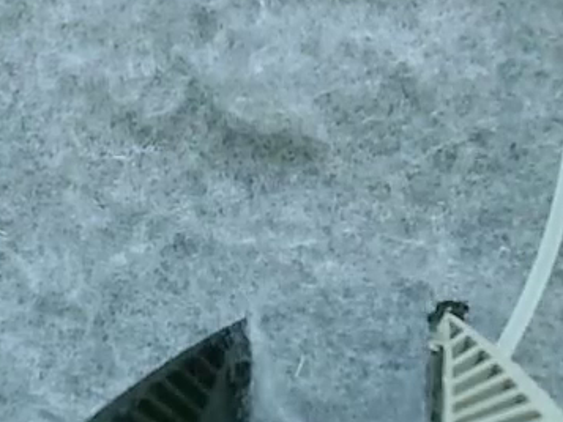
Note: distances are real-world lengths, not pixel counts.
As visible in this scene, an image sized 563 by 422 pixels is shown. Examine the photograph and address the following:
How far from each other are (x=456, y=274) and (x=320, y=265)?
0.024 m

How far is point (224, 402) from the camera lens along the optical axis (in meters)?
0.117

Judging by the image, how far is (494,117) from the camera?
0.130 metres

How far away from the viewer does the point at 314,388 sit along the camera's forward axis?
0.425ft

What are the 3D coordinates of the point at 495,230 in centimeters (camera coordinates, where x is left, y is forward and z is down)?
(-3.8, 12.9, 0.4)

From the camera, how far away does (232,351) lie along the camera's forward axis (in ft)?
0.405

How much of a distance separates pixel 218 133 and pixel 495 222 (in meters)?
0.054

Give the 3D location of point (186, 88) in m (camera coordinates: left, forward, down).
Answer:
(0.018, 0.137, -0.023)

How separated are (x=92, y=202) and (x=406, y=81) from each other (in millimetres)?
64

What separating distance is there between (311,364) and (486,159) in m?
0.049

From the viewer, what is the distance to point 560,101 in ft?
0.425

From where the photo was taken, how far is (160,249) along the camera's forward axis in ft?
0.444

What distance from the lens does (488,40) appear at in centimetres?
13.2

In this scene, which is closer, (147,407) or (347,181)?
(147,407)

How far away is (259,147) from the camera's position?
0.135 m

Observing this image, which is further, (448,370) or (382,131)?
(382,131)

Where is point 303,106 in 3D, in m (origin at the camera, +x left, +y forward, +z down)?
(-0.004, 0.135, -0.020)

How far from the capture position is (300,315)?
0.131 m

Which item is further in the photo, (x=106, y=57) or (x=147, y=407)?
(x=106, y=57)

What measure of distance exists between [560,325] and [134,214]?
8.0 centimetres
